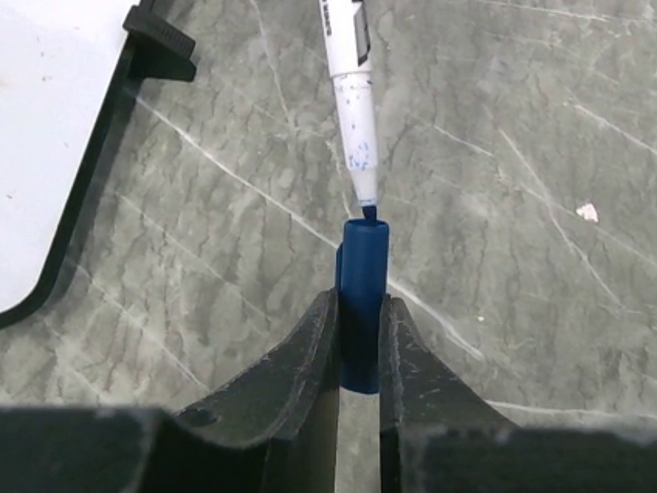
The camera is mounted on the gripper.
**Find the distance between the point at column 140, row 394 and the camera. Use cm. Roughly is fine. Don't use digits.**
twenty-four centimetres

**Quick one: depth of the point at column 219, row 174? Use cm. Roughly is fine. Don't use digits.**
twenty-eight centimetres

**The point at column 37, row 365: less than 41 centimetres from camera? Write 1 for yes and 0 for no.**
1

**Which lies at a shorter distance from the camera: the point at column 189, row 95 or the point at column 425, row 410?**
the point at column 425, row 410

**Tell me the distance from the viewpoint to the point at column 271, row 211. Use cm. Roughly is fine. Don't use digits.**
twenty-seven centimetres

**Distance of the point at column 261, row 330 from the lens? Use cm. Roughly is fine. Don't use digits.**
twenty-five centimetres

